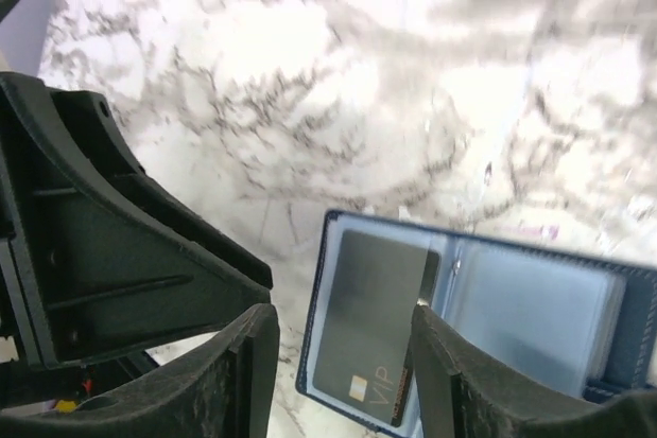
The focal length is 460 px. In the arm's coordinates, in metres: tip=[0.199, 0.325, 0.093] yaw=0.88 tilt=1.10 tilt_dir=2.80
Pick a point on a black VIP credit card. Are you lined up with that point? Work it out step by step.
Black VIP credit card: pixel (385, 269)
Where the gripper would land, going straight down: (446, 313)
Offset right in the picture ≈ -0.024 m
Offset up in the picture ≈ 0.021 m
Picture right, in the arm's axes = (cos(yaw), sin(yaw)) = (cos(0.88), sin(0.88)) = (0.637, 0.771)
Picture up, in the arm's axes = (-sin(yaw), cos(yaw)) = (-0.771, 0.637)
Move = offset right · picture right + offset up · picture up = -0.024 · (0.637, 0.771) + 0.021 · (-0.771, 0.637) = (-0.031, -0.005) m
Goal = tip + move = (0.199, 0.325) + (-0.031, -0.005) = (0.168, 0.320) m
Length of the move = √((-0.031)² + (-0.005)²) = 0.031 m
Lined up (within 0.02 m)? 0.031 ≥ 0.02, so no
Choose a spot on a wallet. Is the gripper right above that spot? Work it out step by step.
Wallet: pixel (557, 310)
Where the gripper would land, going straight down: (446, 313)
Offset right in the picture ≈ 0.053 m
Offset up in the picture ≈ 0.001 m
Picture right, in the arm's axes = (cos(yaw), sin(yaw)) = (cos(0.88), sin(0.88)) = (0.637, 0.771)
Picture up, in the arm's axes = (-sin(yaw), cos(yaw)) = (-0.771, 0.637)
Move = offset right · picture right + offset up · picture up = 0.053 · (0.637, 0.771) + 0.001 · (-0.771, 0.637) = (0.033, 0.041) m
Goal = tip + move = (0.199, 0.325) + (0.033, 0.041) = (0.232, 0.366) m
Length of the move = √(0.033² + 0.041²) = 0.053 m
Lined up (within 0.02 m)? 0.053 ≥ 0.02, so no
